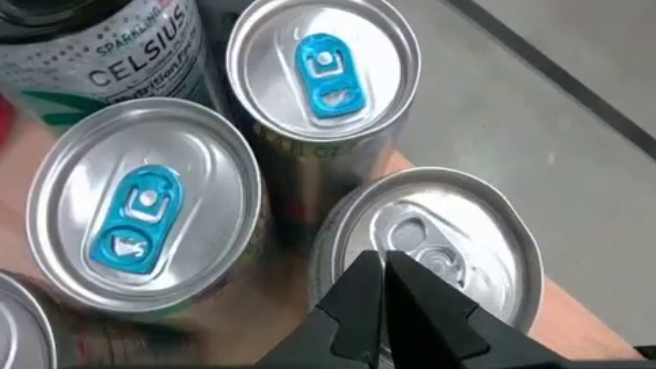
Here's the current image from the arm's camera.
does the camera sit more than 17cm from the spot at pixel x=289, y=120 No.
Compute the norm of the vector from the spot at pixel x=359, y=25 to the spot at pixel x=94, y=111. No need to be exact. About 7cm.
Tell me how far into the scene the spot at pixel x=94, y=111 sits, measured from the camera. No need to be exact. Estimated at 11cm.
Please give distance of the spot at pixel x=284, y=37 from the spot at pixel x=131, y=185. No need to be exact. 5cm
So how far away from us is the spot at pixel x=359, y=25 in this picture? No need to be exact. Around 12cm.
